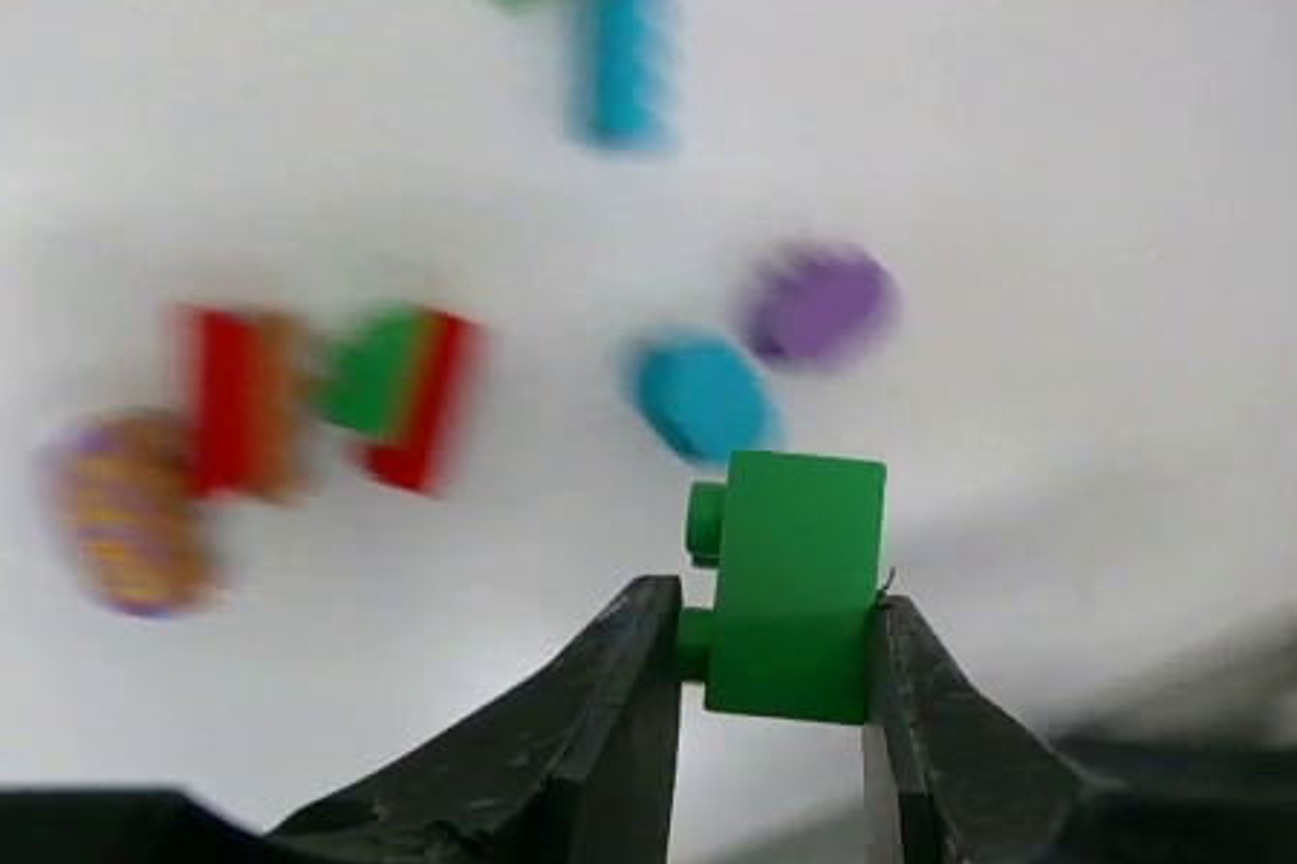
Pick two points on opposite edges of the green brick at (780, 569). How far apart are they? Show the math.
Actual size ~ 3.6 cm
Edge pixels: (768, 714), (790, 455)
Apparent size = sqrt((790 - 768)**2 + (714 - 455)**2) = 260 px
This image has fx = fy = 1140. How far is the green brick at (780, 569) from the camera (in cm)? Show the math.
Depth = focal length * actual size / apparent size = 1140 * 3.6 / 260 = 15.8 cm
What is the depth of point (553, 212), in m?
0.44
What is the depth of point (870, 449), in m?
0.55
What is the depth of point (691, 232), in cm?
47.8
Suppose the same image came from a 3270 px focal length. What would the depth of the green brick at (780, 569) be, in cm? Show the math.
Depth = focal length * actual size / apparent size = 3270 * 3.6 / 260 = 45.3 cm
